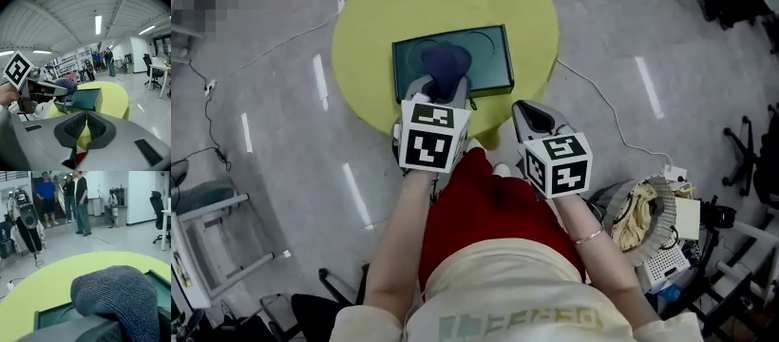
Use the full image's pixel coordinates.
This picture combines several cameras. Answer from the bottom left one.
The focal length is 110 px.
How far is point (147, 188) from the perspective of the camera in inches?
136.62

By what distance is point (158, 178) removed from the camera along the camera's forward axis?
3461 millimetres

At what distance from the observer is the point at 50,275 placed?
0.49 meters

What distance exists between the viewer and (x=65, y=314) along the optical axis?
0.663 feet

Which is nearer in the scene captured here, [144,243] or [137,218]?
[144,243]

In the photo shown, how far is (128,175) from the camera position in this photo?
3.13m

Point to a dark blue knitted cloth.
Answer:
[123, 302]

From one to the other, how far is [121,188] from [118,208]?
0.72m

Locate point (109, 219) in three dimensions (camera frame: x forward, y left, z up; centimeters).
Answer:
(417.4, -82.4, 138.4)

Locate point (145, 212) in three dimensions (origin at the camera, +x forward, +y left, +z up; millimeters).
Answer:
(3787, -2134, 1723)

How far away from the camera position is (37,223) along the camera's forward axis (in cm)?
283.2

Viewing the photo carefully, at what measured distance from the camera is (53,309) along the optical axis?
0.22m

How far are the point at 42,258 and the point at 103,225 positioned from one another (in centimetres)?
241.4

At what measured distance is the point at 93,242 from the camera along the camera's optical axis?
2824 millimetres

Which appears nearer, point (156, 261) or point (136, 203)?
point (156, 261)

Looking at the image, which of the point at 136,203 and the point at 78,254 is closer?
the point at 78,254

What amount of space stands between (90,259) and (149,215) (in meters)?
4.43

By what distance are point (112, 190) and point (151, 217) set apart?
1.88 m
